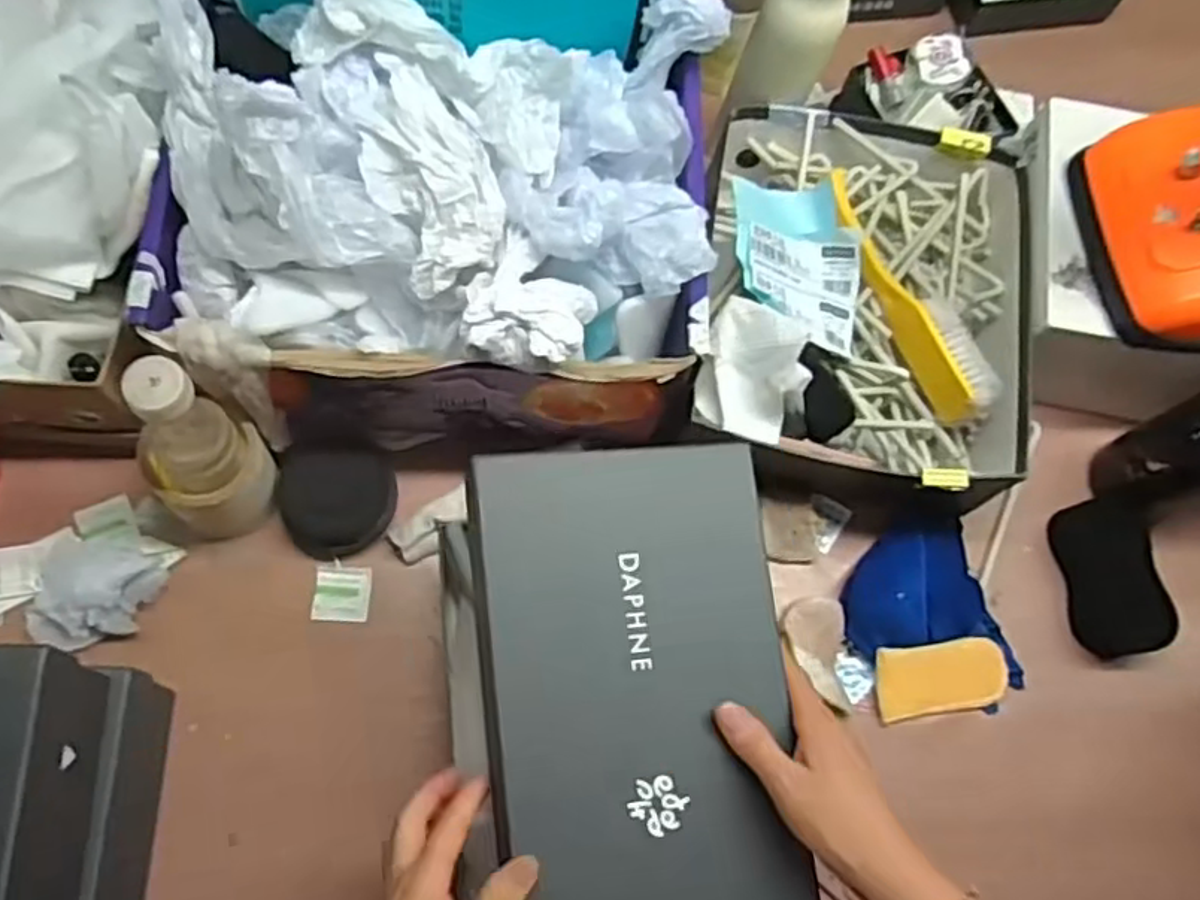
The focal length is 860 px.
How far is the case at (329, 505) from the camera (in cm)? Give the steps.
Opposite edges: (275, 502), (397, 502)
Actual size ≈ 9.8 cm
Apparent size = 397 - 275 = 122 px
Distance from the camera = focal length · actual size / apparent size = 860 · 9.8 / 122 = 69.1 cm
